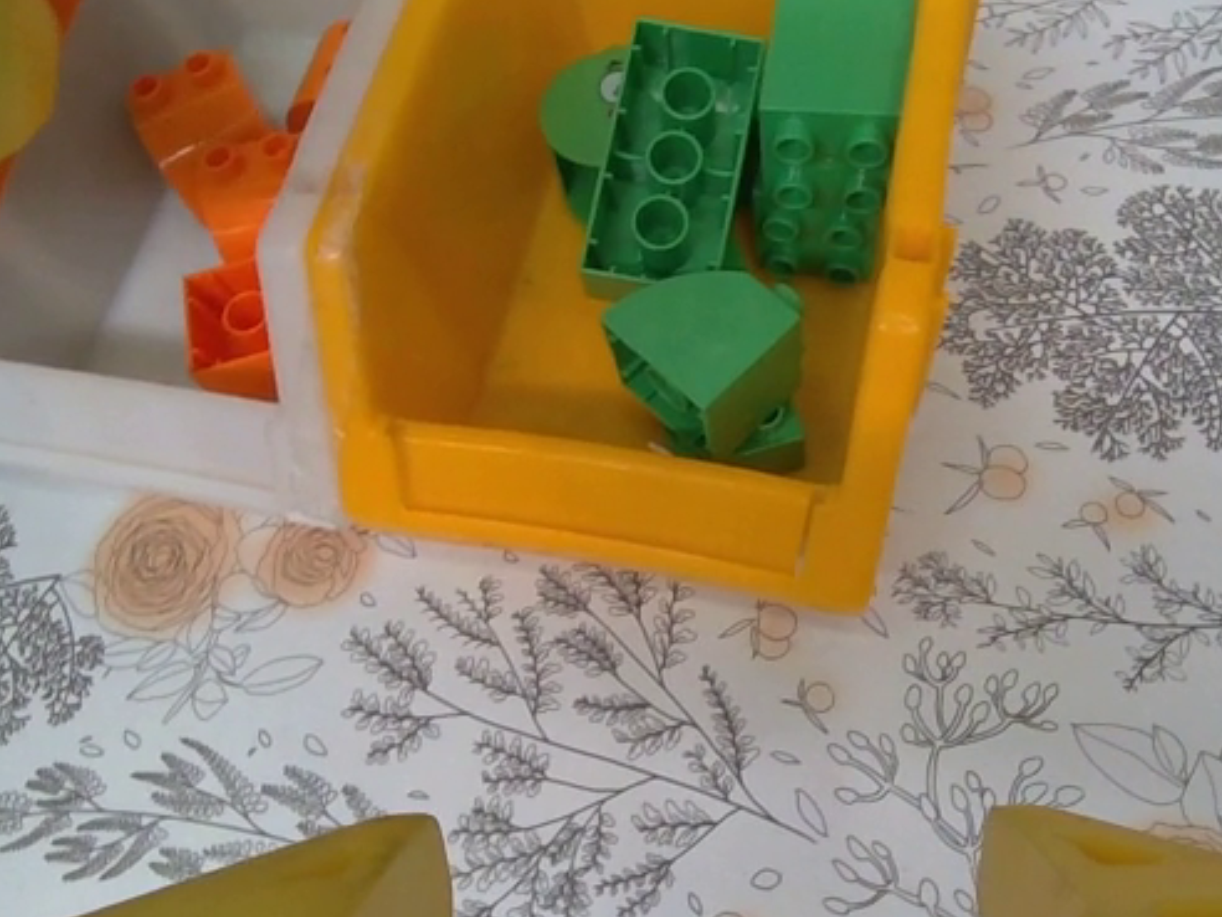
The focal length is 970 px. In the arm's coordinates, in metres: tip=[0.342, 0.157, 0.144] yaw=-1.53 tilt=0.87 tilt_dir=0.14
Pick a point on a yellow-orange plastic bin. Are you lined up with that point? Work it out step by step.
Yellow-orange plastic bin: pixel (597, 488)
Going straight down, the gripper lands at: (776, 892)
Error right in the image ≈ -0.032 m
Error up in the image ≈ 0.078 m
Image right, in the arm's axes = (cos(yaw), sin(yaw)) = (cos(-1.53), sin(-1.53)) = (0.041, -0.999)
Image up, in the arm's axes = (-sin(yaw), cos(yaw)) = (0.999, 0.041)
Move = error right × image right + error up × image up = -0.032 × (0.041, -0.999) + 0.078 × (0.999, 0.041) = (0.077, 0.035) m
Target = tip + move = (0.342, 0.157) + (0.077, 0.035) = (0.419, 0.192) m
Distance to move = √(0.077² + 0.035²) = 0.085 m
Lined up (within 0.02 m)? 0.085 ≥ 0.02, so no
